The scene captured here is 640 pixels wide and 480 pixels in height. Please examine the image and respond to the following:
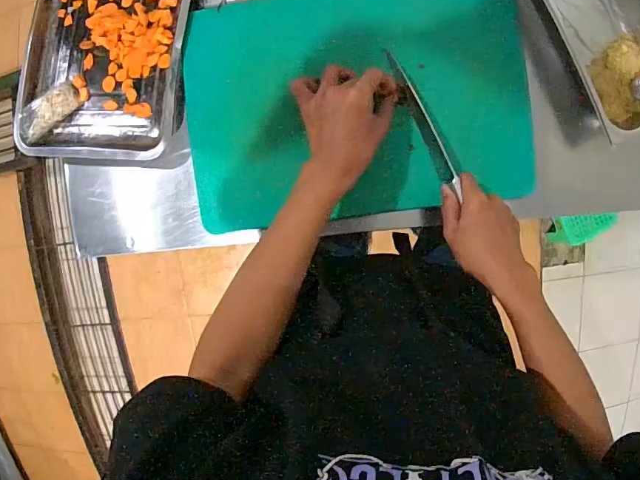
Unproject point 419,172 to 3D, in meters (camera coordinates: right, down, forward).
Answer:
(0.126, -0.087, 0.567)

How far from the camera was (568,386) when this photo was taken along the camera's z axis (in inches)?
15.62

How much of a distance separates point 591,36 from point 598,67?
4.8 cm

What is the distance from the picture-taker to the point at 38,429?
1471 mm

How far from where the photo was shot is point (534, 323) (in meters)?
0.428

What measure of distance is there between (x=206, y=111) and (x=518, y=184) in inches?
16.70

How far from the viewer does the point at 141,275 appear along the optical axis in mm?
1380

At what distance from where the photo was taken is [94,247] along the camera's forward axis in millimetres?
598

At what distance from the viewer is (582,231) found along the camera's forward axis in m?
1.209

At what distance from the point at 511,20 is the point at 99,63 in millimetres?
570

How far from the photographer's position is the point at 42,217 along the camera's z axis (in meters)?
1.397

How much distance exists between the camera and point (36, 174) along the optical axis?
1364 millimetres

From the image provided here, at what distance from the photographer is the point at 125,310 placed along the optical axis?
4.618 ft

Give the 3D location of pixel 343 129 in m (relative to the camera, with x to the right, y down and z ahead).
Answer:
(0.024, -0.116, 0.471)

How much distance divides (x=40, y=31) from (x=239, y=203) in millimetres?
407

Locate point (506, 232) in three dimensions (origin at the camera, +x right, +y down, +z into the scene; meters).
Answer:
(0.201, -0.008, 0.465)
